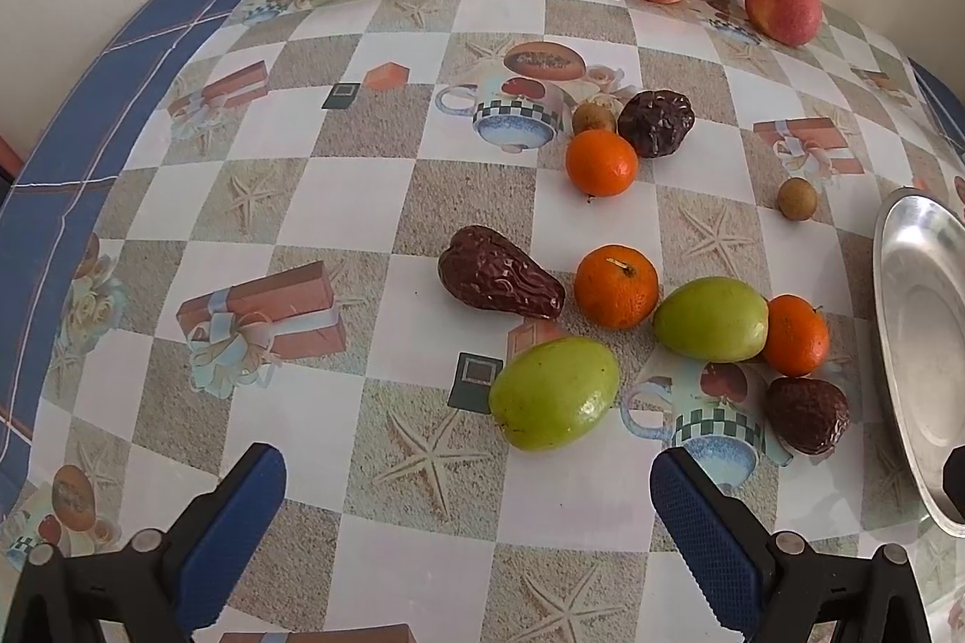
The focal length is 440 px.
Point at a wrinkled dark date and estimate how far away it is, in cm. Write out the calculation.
Position in the image: (482, 268)
Opposite edges: (449, 246), (555, 317)
Size in pixels = sqrt((555 - 449)^2 + (317 - 246)^2) = 128 px
Physical size: about 5.3 cm
Depth = focal length * physical size / size in pixels = 440 * 5.3 / 128 = 18.2 cm
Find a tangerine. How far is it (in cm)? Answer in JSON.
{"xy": [797, 345], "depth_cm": 14.8}
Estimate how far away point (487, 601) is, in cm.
15.0
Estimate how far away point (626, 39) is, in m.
0.25
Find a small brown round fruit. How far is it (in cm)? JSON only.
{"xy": [797, 200], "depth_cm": 18.5}
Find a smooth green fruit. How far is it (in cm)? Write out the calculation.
Position in the image: (554, 394)
Opposite edges: (497, 421), (616, 362)
Size in pixels = sqrt((616 - 497)^2 + (421 - 362)^2) = 133 px
Physical size: about 4.8 cm
Depth = focal length * physical size / size in pixels = 440 * 4.8 / 133 = 15.9 cm
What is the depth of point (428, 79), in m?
0.25
